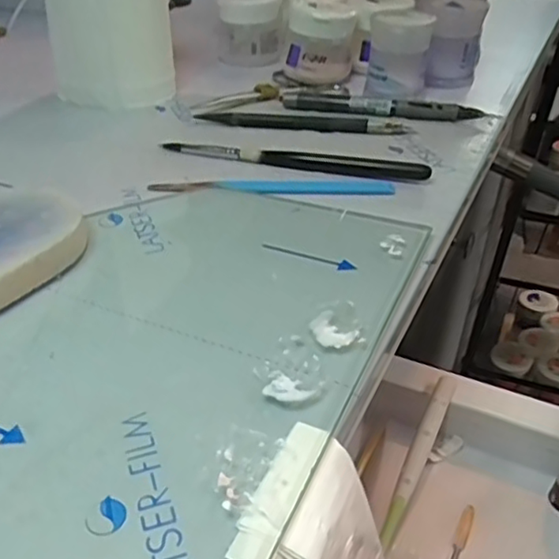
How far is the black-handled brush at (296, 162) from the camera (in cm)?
37.1
